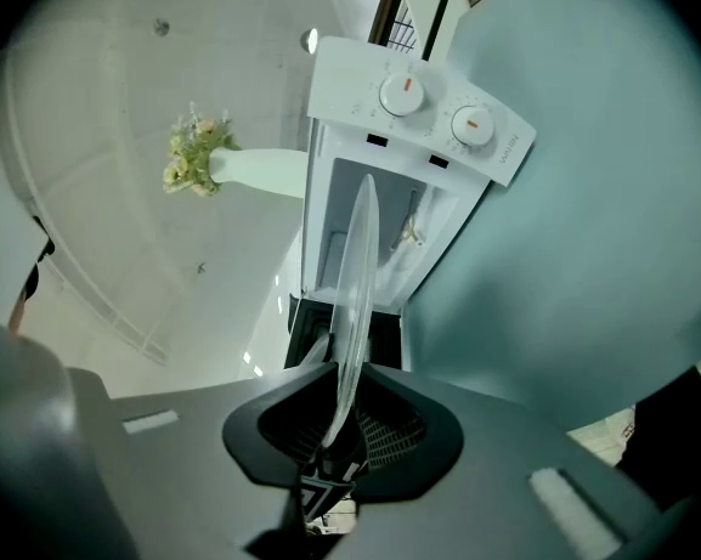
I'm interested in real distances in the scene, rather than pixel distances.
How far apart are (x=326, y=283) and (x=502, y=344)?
0.345 m

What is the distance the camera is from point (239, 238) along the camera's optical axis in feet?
11.367

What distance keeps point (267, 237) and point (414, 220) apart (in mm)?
4270

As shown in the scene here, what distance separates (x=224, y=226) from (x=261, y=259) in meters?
1.034

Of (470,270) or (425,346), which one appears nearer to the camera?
(470,270)

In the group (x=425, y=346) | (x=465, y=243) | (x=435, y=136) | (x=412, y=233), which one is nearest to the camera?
(x=435, y=136)

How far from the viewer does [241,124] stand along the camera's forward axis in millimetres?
2546

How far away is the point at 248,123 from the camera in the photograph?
8.820 feet

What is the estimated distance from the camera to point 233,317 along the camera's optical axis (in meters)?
2.984

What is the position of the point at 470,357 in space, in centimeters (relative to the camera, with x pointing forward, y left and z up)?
(20.1, -15.3, -10.0)

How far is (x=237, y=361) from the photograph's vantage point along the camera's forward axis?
2.696m

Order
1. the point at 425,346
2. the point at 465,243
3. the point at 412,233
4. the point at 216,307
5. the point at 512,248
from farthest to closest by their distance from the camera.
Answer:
the point at 216,307 > the point at 412,233 > the point at 425,346 > the point at 465,243 > the point at 512,248

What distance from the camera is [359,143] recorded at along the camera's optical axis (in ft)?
0.599

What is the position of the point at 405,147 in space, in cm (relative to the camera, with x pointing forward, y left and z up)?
(18.1, -6.3, 15.3)

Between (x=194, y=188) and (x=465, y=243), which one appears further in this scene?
(x=194, y=188)

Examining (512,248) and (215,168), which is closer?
(512,248)

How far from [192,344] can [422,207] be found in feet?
11.835

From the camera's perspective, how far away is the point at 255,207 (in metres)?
3.786

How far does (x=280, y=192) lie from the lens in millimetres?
350

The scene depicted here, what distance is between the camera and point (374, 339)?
15.33 inches

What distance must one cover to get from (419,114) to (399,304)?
1.160 feet

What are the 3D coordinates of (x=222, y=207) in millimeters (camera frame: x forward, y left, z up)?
(3040, 2492, 1417)

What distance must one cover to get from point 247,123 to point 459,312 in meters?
4.503
